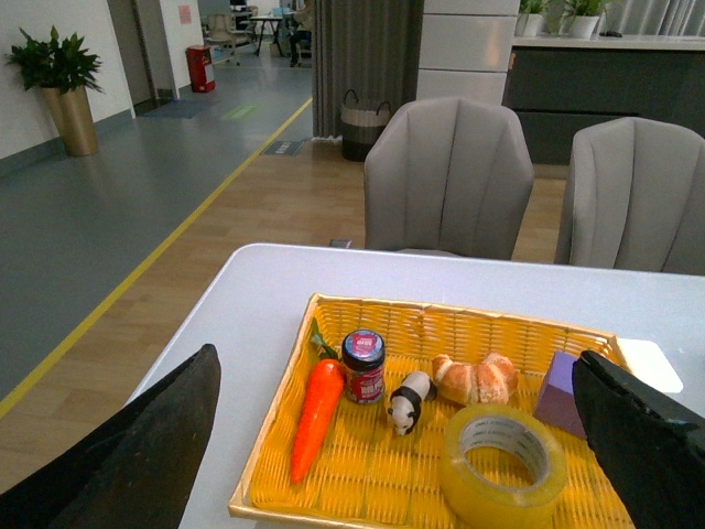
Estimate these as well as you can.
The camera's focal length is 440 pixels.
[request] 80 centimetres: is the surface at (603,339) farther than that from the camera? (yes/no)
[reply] No
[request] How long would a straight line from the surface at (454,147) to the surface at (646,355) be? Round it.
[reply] Roughly 60 centimetres
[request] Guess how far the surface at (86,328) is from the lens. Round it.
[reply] Roughly 176 centimetres
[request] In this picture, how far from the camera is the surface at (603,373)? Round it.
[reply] Roughly 9 centimetres
